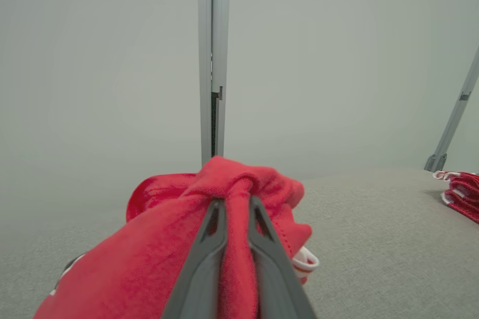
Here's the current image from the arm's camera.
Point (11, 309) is 0.0 cm above the tabletop.
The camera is 22.2 cm above the tabletop.
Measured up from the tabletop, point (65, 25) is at 28.4 cm.
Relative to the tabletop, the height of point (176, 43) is 25.5 cm.
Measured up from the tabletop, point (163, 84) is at 16.4 cm.
